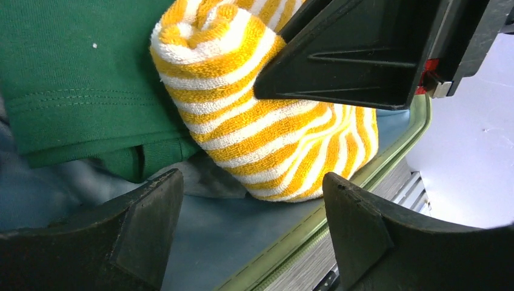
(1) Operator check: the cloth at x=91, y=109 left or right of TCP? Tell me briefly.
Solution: That's left.
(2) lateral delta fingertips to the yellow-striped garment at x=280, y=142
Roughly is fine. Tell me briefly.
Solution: Around 17 mm right.
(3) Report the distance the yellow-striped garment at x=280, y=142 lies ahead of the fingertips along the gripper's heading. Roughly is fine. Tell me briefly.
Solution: It's 22 mm.
